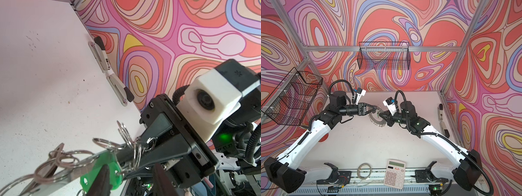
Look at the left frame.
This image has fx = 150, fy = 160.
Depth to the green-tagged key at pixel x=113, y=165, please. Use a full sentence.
The camera is 11 centimeters from the green-tagged key at pixel x=113, y=165.

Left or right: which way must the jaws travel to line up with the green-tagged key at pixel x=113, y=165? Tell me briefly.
Left, as far as I can tell.

